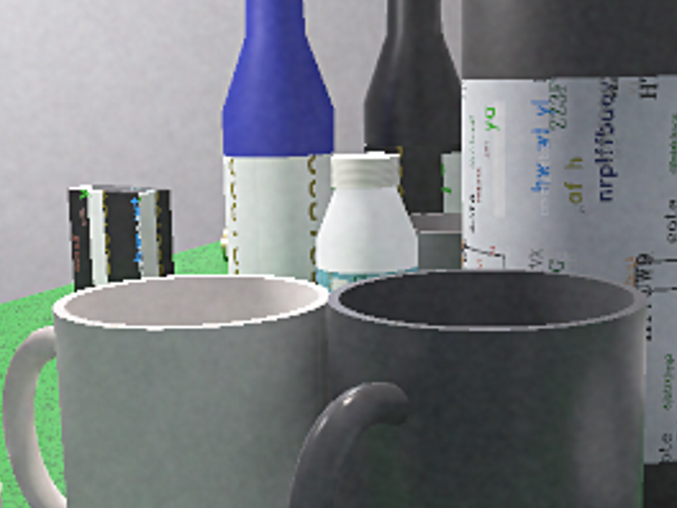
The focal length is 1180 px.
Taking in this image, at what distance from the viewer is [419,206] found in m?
0.664

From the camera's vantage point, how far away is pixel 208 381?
0.955 ft

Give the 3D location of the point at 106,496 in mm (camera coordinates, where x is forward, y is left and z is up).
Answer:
(301, 60, -63)

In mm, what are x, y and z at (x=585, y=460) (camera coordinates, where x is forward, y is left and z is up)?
(276, -58, -48)

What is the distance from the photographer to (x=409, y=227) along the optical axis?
0.521 m

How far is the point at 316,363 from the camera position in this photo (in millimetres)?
312

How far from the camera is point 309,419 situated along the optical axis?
310 millimetres

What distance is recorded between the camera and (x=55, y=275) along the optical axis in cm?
284.1

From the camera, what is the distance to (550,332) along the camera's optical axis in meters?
0.268

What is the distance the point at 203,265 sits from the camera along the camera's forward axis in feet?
3.200

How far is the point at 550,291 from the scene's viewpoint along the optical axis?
13.27 inches

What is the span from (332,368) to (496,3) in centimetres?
12.7

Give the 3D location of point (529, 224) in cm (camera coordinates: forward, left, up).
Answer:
(35.6, -5.7, 0.9)

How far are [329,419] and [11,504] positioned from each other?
229mm
